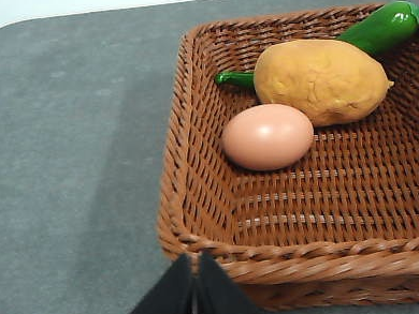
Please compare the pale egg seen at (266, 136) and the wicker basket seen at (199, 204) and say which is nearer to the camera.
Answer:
wicker basket
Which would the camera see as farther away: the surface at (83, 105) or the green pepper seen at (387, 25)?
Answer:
surface at (83, 105)
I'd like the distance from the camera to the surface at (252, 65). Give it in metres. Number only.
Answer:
0.434
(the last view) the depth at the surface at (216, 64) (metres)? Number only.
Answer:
0.420
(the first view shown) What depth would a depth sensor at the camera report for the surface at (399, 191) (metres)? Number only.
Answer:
0.301
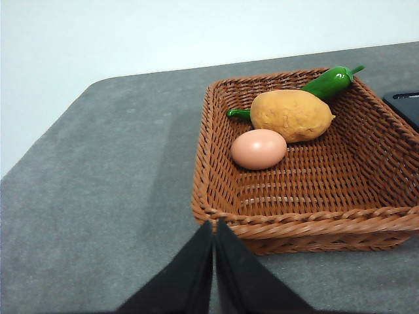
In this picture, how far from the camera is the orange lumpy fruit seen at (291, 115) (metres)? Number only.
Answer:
0.326
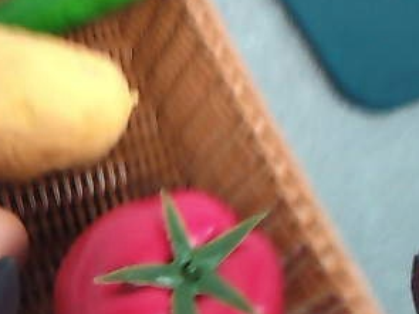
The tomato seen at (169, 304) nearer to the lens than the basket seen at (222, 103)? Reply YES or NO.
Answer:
YES.
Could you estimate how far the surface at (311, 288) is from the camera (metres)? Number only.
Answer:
0.245
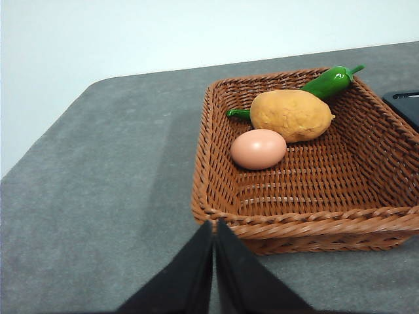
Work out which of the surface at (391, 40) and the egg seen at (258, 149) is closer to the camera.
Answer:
egg seen at (258, 149)
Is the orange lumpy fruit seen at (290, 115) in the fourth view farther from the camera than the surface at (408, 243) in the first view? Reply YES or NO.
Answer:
YES.
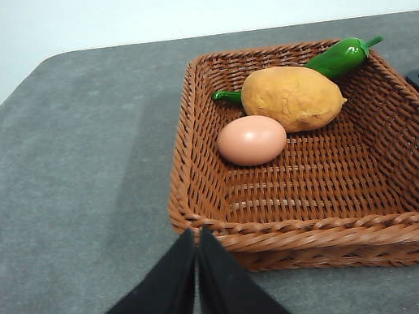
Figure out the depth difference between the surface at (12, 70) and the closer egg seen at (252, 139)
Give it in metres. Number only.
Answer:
0.405
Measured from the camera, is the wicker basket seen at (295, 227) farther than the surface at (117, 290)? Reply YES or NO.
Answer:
NO.
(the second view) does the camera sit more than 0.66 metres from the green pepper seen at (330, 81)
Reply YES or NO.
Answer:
NO.
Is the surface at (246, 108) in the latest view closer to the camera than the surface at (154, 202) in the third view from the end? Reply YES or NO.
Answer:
NO.
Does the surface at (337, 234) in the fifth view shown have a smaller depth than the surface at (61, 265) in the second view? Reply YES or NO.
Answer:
YES.
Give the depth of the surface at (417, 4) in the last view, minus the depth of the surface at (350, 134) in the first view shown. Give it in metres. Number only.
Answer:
0.354
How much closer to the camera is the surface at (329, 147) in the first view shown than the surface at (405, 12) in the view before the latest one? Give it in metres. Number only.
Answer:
0.323
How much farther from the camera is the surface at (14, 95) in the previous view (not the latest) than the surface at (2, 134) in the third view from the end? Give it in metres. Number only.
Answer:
0.462
